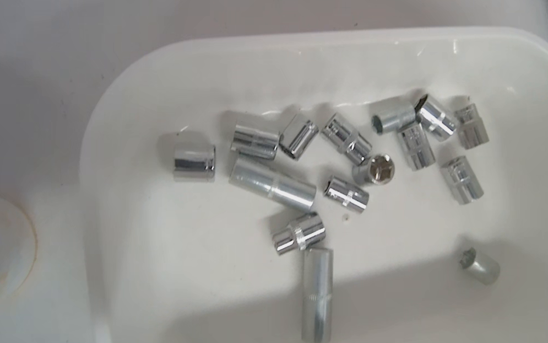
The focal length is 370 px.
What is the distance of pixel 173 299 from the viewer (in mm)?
210

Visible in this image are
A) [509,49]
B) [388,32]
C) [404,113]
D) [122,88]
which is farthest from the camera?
[404,113]

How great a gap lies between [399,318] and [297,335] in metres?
0.065

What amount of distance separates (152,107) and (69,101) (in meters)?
0.057

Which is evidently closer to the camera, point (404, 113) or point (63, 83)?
point (63, 83)

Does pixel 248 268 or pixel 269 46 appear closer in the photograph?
pixel 269 46

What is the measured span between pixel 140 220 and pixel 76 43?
10.2 centimetres

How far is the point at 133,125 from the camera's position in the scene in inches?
7.14

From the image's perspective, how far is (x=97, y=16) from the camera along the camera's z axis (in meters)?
0.215

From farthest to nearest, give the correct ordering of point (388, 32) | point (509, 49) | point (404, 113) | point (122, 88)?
point (404, 113) > point (509, 49) > point (388, 32) > point (122, 88)

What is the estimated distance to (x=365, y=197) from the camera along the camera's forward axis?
225 millimetres

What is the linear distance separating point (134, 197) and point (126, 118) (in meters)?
0.051

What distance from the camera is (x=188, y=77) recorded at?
18.1cm

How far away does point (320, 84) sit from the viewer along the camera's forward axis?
21.6 cm

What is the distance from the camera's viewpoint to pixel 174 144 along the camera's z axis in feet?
0.694

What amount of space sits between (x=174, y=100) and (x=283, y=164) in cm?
7.3

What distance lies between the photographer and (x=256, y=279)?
0.220 metres

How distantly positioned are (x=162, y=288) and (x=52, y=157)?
3.52 inches

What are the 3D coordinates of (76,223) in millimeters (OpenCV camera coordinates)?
(-106, 26, 205)

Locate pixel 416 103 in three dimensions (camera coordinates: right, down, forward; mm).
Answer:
(96, -42, 243)

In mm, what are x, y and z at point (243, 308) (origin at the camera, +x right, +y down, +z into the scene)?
(-17, 73, 217)

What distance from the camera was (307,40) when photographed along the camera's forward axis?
16.8 centimetres

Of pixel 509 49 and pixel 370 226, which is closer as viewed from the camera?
pixel 509 49
